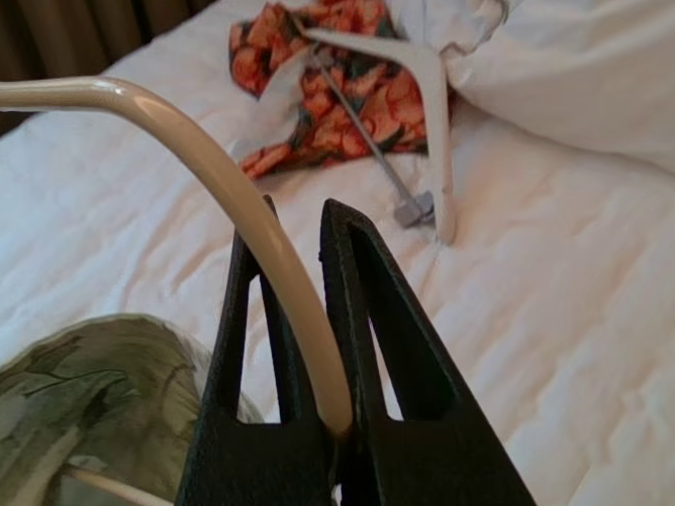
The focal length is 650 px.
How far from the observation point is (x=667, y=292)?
704 mm

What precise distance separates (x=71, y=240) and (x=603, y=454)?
640 millimetres

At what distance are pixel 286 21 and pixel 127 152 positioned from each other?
318 millimetres

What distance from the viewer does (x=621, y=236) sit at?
2.479 ft

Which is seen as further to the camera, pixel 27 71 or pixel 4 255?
pixel 27 71

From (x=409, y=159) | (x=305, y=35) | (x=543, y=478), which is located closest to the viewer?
(x=543, y=478)

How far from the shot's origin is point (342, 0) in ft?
3.39

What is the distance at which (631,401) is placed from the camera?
62.3 centimetres

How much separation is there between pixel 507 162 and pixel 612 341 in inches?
10.80

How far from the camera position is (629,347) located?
661mm

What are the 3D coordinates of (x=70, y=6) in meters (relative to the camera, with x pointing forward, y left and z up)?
(1.535, 0.663, 0.613)

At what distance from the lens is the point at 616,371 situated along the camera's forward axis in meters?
0.64

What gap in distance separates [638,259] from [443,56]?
33.7 cm

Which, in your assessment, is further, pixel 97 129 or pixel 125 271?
pixel 97 129

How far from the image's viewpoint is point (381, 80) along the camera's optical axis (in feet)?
2.95

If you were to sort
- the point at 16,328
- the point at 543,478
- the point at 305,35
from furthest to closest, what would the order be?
the point at 305,35
the point at 16,328
the point at 543,478

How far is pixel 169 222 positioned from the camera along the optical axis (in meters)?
0.82

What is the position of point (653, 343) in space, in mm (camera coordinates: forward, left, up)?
(664, -300, -87)

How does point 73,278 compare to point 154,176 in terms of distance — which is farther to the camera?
point 154,176

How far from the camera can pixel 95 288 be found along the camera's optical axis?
29.66 inches

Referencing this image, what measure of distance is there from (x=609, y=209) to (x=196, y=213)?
0.49 meters

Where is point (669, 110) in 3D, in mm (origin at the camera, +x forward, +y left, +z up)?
(755, -360, 157)

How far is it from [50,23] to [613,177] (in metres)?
1.32
